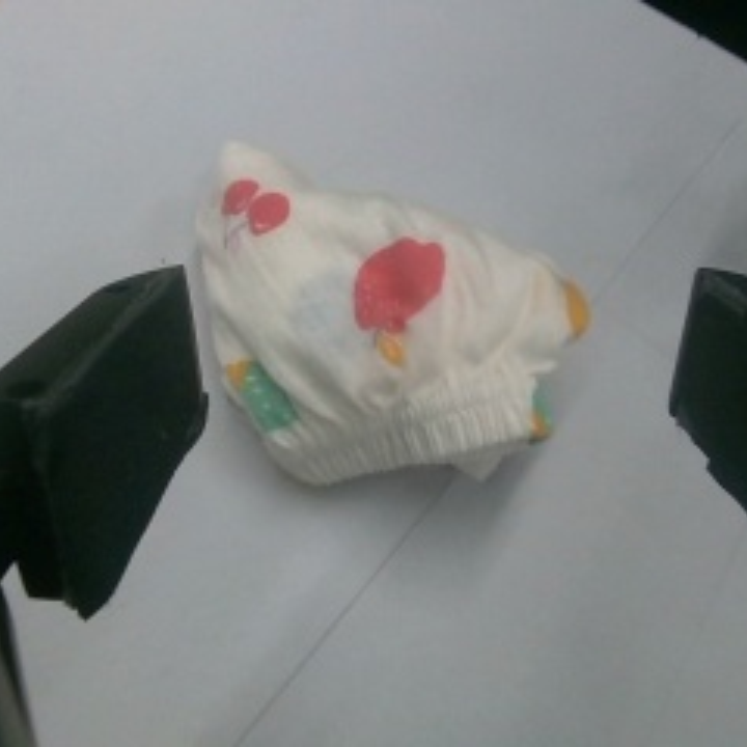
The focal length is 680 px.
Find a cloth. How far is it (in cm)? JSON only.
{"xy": [396, 325], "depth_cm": 19.5}
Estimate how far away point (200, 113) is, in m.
0.298
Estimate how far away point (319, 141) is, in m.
0.303
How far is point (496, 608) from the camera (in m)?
0.209
